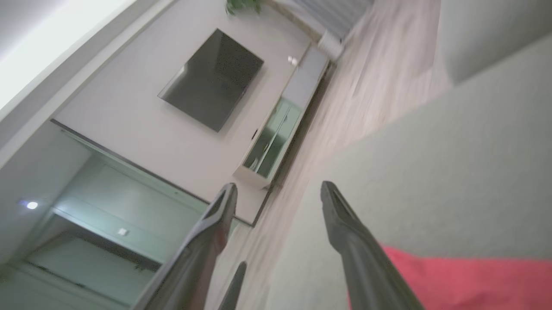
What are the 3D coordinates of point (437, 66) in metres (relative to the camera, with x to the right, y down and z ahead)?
(0.787, -0.518, 1.008)

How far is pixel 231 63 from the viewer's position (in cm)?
266.4

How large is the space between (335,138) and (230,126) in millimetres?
1368

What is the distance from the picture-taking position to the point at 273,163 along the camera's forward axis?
2404 mm

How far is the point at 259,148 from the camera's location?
2332 millimetres

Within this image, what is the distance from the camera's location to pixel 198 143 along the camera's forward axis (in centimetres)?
238.1

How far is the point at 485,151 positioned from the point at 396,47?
172.2 centimetres

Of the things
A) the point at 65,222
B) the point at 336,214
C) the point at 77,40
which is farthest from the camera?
the point at 65,222

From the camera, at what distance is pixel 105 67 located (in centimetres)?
219.5

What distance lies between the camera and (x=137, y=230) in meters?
2.477

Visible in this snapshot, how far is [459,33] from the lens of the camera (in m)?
0.436

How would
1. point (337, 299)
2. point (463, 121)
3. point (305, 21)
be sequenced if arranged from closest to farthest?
point (463, 121) < point (337, 299) < point (305, 21)

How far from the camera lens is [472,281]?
0.166 metres

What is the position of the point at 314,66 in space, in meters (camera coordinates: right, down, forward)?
(0.510, -1.407, 2.826)

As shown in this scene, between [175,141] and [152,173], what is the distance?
410mm

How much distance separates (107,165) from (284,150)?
2112 mm

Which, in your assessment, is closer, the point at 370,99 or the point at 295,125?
the point at 370,99

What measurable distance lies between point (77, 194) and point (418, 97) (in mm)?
3271

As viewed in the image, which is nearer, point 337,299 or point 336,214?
point 336,214

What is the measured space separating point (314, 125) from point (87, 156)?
266.8cm

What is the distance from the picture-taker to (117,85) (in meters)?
2.201

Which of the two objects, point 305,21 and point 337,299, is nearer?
point 337,299

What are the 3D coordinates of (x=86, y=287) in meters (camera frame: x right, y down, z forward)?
(-2.024, 1.236, 2.174)
